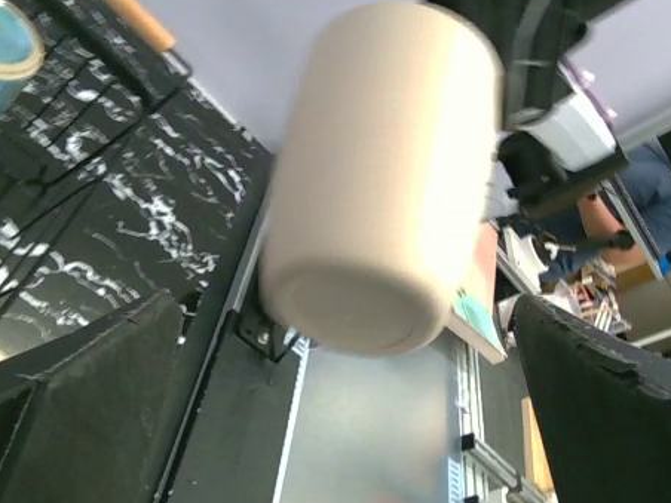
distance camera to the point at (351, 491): 28.6 inches
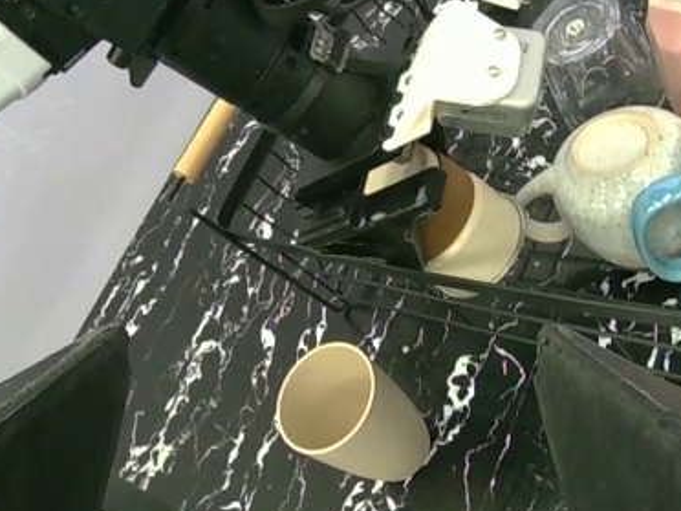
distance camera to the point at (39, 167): 34.5 inches
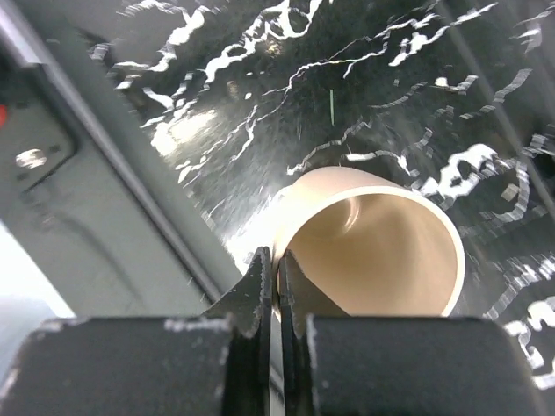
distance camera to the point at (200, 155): 10.5 inches
